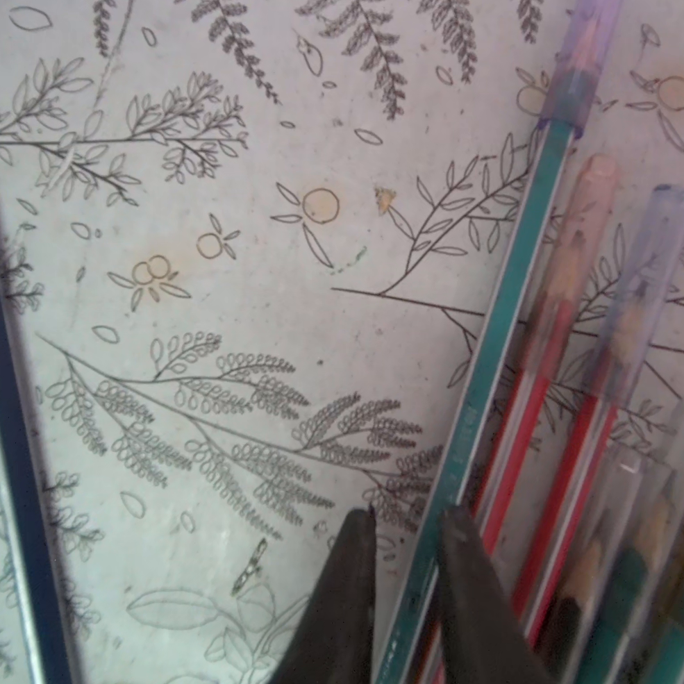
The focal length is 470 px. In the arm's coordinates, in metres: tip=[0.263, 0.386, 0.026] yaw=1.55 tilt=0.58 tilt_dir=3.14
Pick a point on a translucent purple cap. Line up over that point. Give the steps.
Translucent purple cap: at (590, 31)
Spot straight below the gripper: (408, 519)
Error right in the picture: about 0.042 m
Error up in the picture: about 0.106 m
Picture right, in the arm's axes = (cos(yaw), sin(yaw)) = (cos(1.55), sin(1.55)) = (0.021, 1.000)
Picture up, in the arm's axes = (-sin(yaw), cos(yaw)) = (-1.000, 0.021)
Move = error right * picture right + error up * picture up = 0.042 * (0.021, 1.000) + 0.106 * (-1.000, 0.021) = (-0.105, 0.044) m
Target = tip + move = (0.263, 0.386) + (-0.105, 0.044) = (0.158, 0.430) m
Length of the move = sqrt((-0.105)^2 + 0.044^2) = 0.114 m
Lined up before the move (within 0.02 m)? 0.114 >= 0.02, so no
